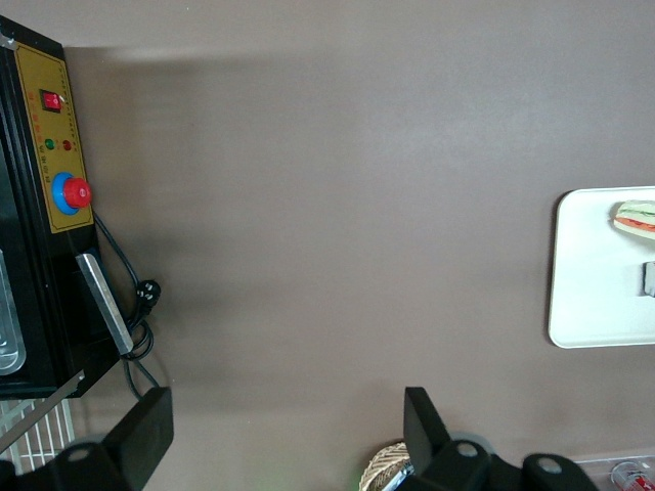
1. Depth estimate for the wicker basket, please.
0.649 meters.
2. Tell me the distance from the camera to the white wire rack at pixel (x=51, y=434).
0.645 meters.
